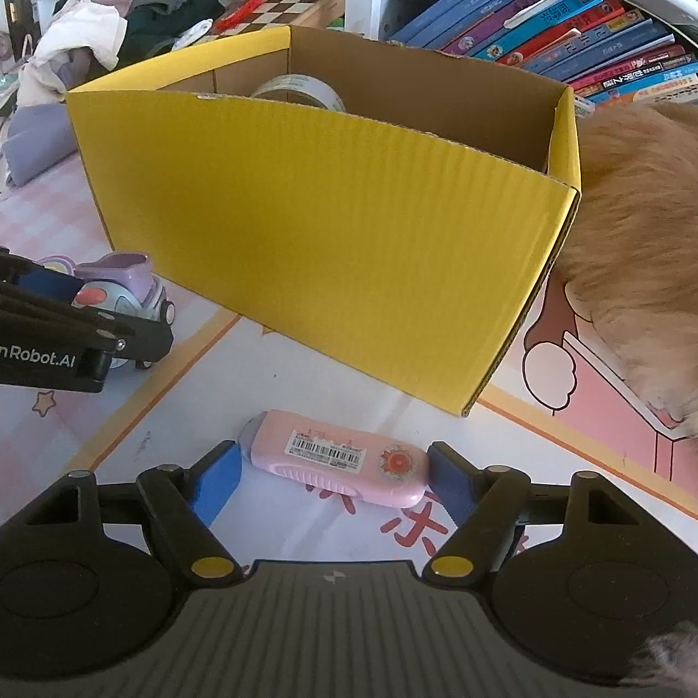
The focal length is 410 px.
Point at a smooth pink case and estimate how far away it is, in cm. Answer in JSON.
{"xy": [371, 467], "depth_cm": 13.8}
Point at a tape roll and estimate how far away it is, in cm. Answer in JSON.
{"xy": [310, 91], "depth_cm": 23.2}
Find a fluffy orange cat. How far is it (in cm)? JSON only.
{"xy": [671, 256], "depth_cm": 17.2}
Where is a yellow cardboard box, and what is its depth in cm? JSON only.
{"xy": [395, 234], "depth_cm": 12.4}
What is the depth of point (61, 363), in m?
0.105
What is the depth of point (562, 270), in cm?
23.8
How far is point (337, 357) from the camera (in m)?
0.192
